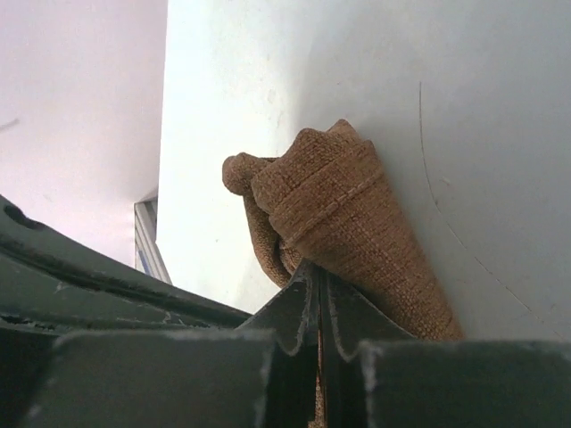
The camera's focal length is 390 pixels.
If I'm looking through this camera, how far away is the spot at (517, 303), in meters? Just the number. 0.091
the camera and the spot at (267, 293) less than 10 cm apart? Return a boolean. false
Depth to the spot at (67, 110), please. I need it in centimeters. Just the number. 38.7
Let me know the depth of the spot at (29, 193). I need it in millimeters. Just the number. 436
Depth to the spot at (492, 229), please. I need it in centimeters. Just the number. 9.4
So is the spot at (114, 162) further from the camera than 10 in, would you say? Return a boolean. true
